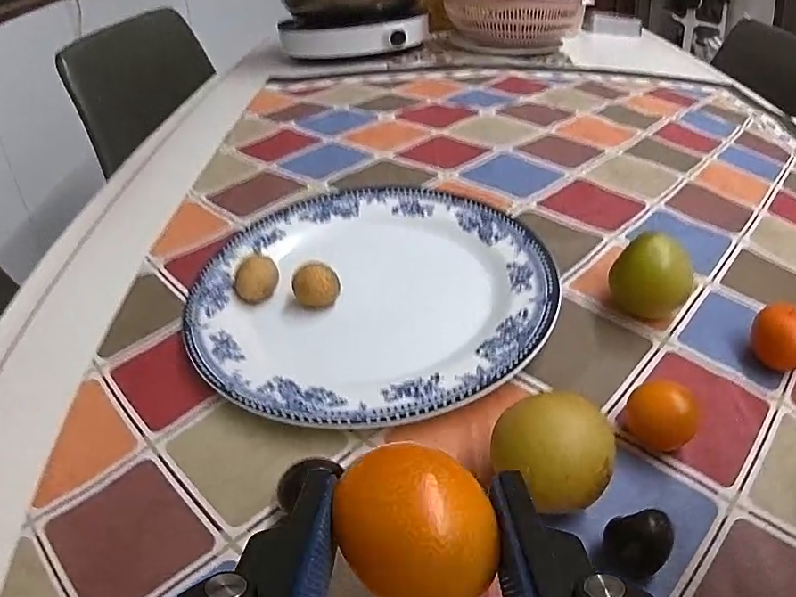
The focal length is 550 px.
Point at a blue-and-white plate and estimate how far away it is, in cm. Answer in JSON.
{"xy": [514, 277], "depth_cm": 31.5}
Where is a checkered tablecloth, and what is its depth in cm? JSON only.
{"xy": [644, 161], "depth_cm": 46.0}
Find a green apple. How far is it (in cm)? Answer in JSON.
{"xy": [650, 274], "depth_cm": 27.1}
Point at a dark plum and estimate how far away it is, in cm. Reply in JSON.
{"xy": [639, 542], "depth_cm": 17.9}
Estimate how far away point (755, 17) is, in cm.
149.4
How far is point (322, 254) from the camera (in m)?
0.353
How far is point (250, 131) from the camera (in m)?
0.553
